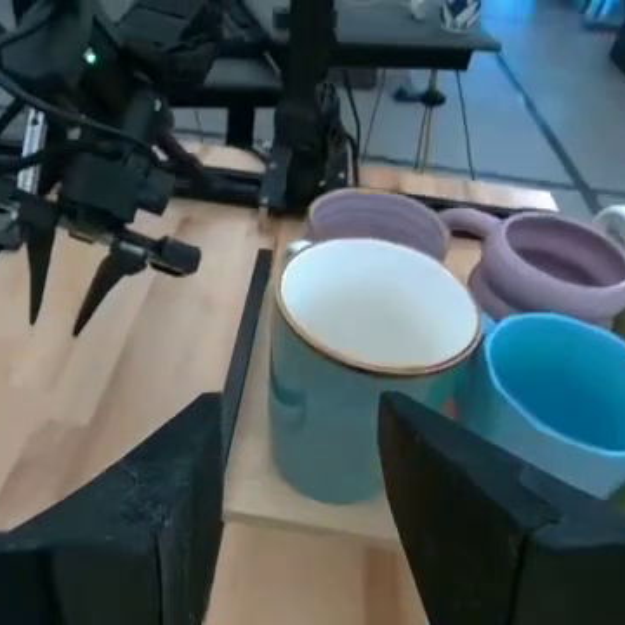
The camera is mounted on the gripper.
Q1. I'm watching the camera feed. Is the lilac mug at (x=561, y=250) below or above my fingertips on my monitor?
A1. above

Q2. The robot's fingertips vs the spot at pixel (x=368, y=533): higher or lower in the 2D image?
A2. higher

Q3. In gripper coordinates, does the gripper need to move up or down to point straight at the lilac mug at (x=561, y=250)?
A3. down

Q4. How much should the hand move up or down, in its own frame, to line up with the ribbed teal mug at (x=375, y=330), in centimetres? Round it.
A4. 4 centimetres down

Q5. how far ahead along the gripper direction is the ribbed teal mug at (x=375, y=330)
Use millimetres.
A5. approximately 131 millimetres

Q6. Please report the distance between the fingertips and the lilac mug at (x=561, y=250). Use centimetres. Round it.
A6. approximately 31 centimetres

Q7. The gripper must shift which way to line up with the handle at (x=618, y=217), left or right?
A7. right

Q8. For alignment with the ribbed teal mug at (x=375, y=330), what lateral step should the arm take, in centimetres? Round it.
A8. 4 centimetres right

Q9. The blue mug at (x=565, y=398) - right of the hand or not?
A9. yes

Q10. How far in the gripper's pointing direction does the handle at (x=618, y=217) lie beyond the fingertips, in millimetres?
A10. approximately 268 millimetres

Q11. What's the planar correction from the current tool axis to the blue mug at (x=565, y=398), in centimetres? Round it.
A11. 16 centimetres right and 10 centimetres down

